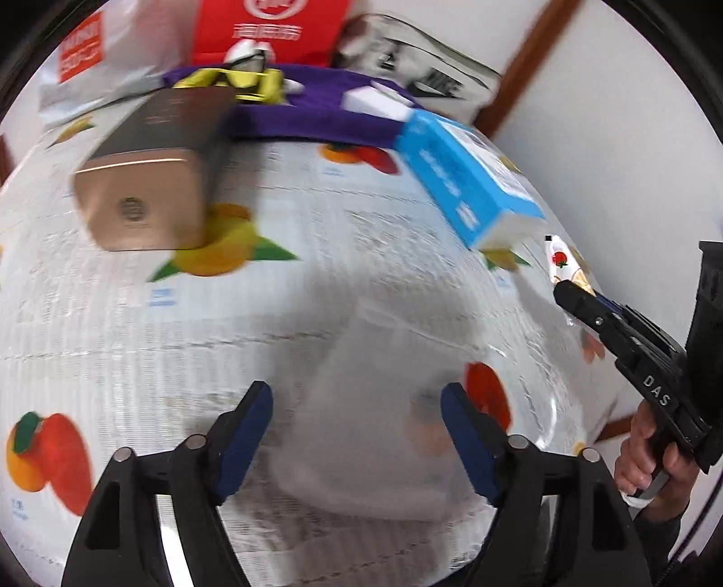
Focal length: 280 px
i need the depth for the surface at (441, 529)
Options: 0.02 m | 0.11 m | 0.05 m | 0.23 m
0.11 m
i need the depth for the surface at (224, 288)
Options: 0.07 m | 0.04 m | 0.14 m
0.14 m
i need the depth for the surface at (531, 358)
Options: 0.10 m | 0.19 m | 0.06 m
0.19 m
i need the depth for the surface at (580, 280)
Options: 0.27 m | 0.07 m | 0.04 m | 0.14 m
0.14 m
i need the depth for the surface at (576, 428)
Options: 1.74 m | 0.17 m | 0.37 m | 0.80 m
0.17 m
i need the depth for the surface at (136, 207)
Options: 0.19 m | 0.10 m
0.10 m
